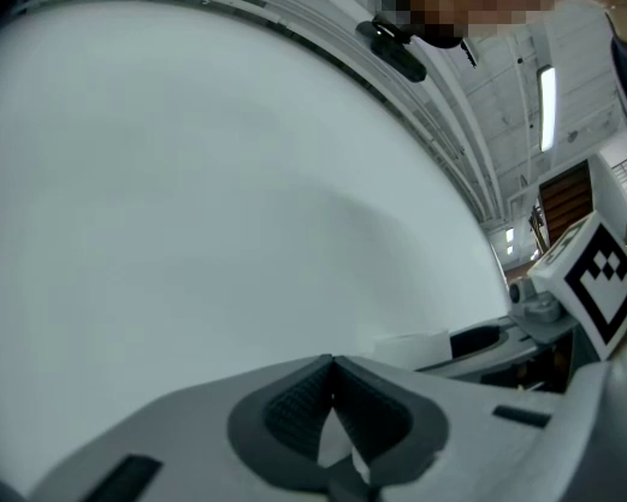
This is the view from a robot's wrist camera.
- depth separation point <296, 169> to point <418, 157>: 24.2 inches
- Euclidean the roll at <414, 347>–point <231, 371>: 5.1 inches
- the roll at <414, 347> z distance from camera: 4.3 inches
